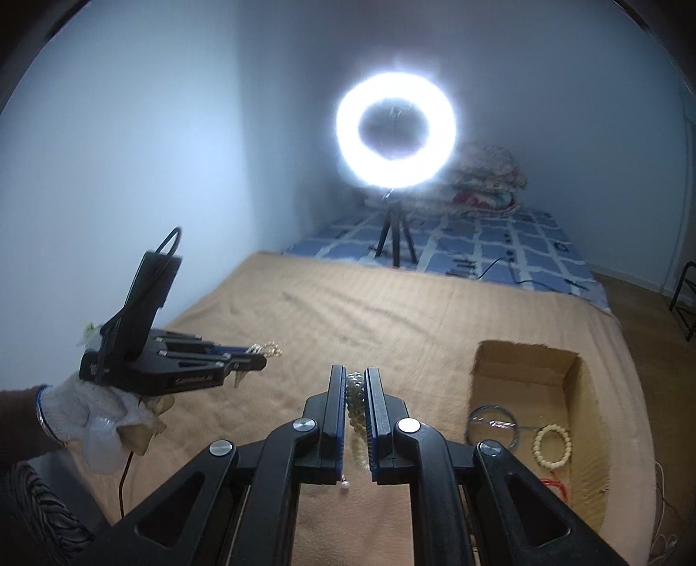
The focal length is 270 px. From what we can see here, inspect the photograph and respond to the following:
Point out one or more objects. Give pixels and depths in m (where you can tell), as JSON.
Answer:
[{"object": "cream bead bracelet", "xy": [553, 446]}, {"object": "metal ring", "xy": [492, 425]}, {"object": "tripod", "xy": [396, 228], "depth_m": 0.589}, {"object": "red cord", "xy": [557, 486]}, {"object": "open cardboard box", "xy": [522, 362], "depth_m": 0.293}, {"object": "small pearl earring", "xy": [345, 484]}]

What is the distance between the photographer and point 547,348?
0.272m

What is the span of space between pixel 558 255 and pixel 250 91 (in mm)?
1084

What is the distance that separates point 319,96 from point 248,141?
480 mm

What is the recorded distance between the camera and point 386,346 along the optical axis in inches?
15.63

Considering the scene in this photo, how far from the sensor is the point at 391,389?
1.078ft

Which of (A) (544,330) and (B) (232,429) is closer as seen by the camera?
(B) (232,429)

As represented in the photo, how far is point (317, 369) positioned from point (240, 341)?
160 millimetres

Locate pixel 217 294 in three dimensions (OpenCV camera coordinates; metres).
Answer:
(-0.304, -0.015, 0.572)

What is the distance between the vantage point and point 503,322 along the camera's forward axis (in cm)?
40.9

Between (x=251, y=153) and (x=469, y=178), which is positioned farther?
(x=469, y=178)

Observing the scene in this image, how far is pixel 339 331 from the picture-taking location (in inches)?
17.19

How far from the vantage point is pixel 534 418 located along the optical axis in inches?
9.66

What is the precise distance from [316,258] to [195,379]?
0.573 m

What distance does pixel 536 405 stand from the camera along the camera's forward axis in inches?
10.24

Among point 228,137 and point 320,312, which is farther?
point 228,137

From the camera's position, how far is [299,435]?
7.2cm

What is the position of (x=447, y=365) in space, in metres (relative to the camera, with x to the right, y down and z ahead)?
(0.138, 0.089, 0.350)
